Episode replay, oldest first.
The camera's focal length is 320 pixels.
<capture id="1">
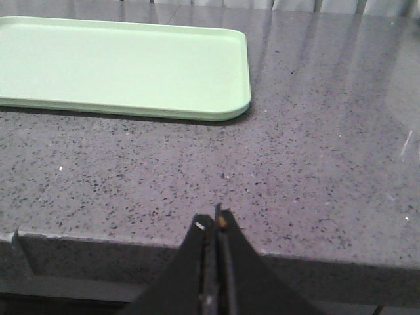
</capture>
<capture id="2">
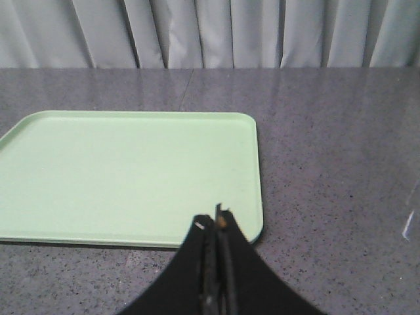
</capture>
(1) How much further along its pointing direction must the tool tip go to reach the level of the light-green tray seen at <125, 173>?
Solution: 11.1 inches
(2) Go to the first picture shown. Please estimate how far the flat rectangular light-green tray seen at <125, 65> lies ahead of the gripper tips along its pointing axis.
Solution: 11.4 inches
